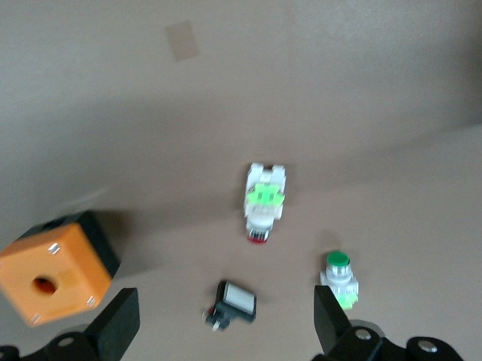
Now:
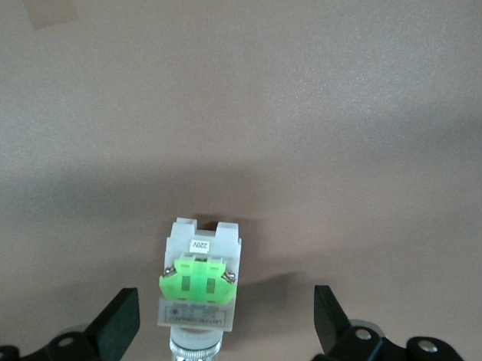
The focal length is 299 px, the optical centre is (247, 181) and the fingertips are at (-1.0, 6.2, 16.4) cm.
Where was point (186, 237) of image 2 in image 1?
[258, 173]
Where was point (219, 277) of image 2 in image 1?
[276, 192]
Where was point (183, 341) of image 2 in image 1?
[256, 223]
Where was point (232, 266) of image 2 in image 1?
[281, 187]
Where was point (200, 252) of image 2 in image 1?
[266, 181]
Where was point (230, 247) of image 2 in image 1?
[280, 178]
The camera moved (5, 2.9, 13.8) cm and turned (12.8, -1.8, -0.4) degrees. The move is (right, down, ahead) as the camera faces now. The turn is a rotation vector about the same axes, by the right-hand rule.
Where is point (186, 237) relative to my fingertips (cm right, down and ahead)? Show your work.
Same point in image 1: (258, 173)
Lens distortion: small
With the camera's turn undone = (258, 173) rotated by (-12.8, 1.8, 0.4) degrees = (268, 241)
Shift in x = 268 - 186 = 82 px
Pixels from centre = 268 - 247 = 21 px
Depth = (focal length × move right - pixels from centre × move ahead) / shift = (299 × 5 - 21 × 13.8) / 82 = (1495 - 289.8) / 82 = 1205.2 / 82 = 14.7 cm
Right of the camera = (x - centre x) × depth / focal length = (186 - 247) × 14.7 / 299 = -3.0 cm
Down from the camera = (y - centre y) × depth / focal length = (237 - 181) × 14.7 / 299 = 2.8 cm
Offset = (right, down, depth) - fingertips = (-3.0, 2.8, 14.7) - (-1.0, 6.2, 16.4) = (-2.0, -3.4, -1.7) cm
Between the fingers? no
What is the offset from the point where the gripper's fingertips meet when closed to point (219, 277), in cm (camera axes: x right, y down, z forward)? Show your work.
Same point in image 1: (276, 192)
Lens distortion: small
With the camera's turn undone = (276, 192) rotated by (-12.8, 1.8, 0.4) degrees = (286, 261)
Shift in x = 286 - 219 = 67 px
Pixels from centre = 286 - 247 = 39 px
Depth = (focal length × move right - pixels from centre × move ahead) / shift = (299 × 5 - 39 × 13.8) / 67 = (1495 - 538.2) / 67 = 956.8 / 67 = 14.3 cm
Right of the camera = (x - centre x) × depth / focal length = (219 - 247) × 14.3 / 299 = -1.3 cm
Down from the camera = (y - centre y) × depth / focal length = (277 - 181) × 14.3 / 299 = 4.6 cm
Offset = (right, down, depth) - fingertips = (-1.3, 4.6, 14.3) - (-1.0, 6.2, 16.4) = (-0.3, -1.6, -2.1) cm
Between the fingers? maybe
